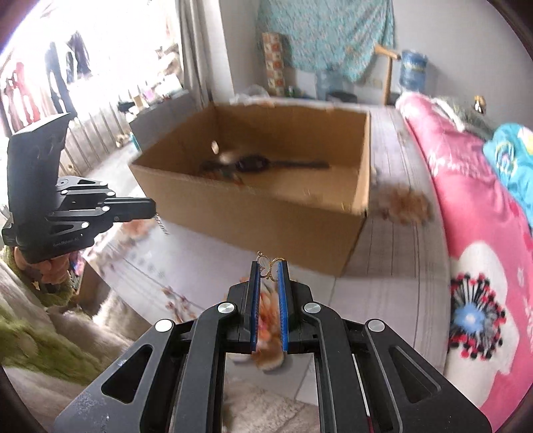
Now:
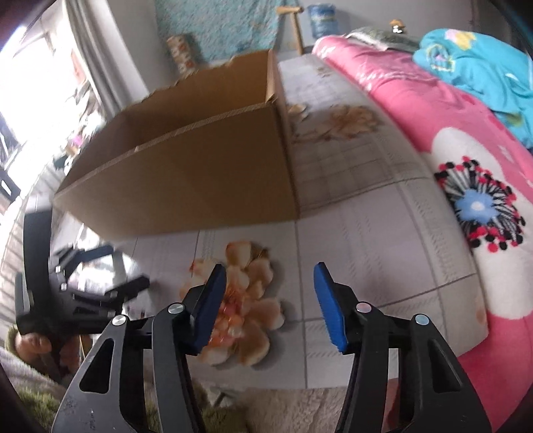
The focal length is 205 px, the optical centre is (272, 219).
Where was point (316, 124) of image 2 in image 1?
[380, 195]
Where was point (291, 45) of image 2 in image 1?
[377, 83]
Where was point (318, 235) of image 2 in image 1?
[348, 296]
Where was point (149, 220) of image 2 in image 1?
[219, 229]
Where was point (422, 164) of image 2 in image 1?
[446, 268]
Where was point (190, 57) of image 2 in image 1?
[280, 58]
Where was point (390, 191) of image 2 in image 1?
[412, 284]
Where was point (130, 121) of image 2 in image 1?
[218, 118]
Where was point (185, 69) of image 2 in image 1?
[272, 68]
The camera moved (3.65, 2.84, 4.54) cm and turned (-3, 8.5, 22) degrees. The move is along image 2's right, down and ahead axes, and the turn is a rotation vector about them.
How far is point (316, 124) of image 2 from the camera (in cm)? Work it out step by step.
Same point in image 1: (380, 195)
Lens distortion: too large to triangulate
Depth by eye ≈ 25.7 cm
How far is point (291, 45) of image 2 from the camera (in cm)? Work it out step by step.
Same point in image 1: (377, 83)
Lens distortion: too large to triangulate
Depth by eye ≈ 141.4 cm
